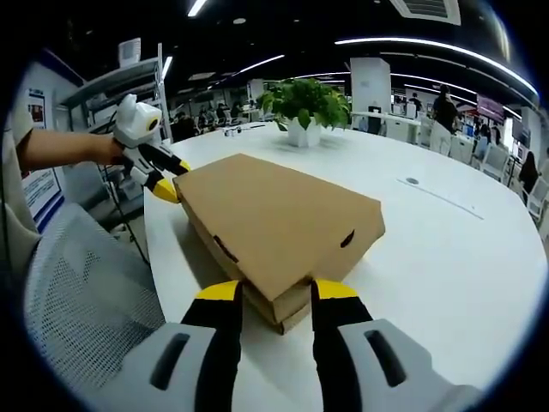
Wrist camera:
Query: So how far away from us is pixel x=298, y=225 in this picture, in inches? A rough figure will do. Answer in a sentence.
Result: The depth is 6 inches.
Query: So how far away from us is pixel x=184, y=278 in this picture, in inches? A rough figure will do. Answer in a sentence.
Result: The depth is 8 inches.
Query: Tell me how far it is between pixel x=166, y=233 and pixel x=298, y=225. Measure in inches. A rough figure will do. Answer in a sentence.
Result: I'd say 11 inches.
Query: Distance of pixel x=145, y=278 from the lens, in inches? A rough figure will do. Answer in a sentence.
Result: It's roughly 9 inches from the lens.
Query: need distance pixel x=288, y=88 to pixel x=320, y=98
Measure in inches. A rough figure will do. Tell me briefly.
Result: About 5 inches apart.
